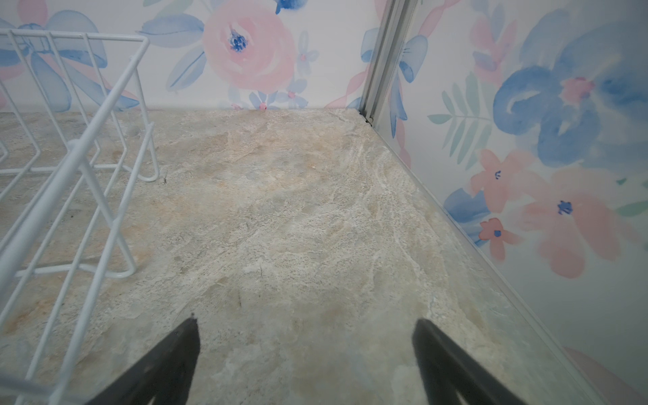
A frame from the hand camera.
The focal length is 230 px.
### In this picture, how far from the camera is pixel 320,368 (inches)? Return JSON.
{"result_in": 6}

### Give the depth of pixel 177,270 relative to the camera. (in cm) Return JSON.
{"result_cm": 19}

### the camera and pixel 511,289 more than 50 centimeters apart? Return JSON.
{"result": false}

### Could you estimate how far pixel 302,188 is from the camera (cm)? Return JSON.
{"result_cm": 27}

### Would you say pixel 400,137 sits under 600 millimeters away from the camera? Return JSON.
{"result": true}

